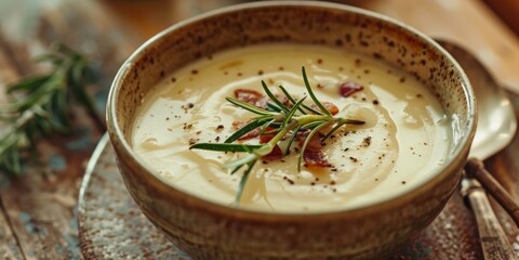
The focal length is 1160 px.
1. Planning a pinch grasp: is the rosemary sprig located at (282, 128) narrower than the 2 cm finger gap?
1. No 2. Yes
1. No
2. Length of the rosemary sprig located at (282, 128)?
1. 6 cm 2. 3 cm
1. 6 cm
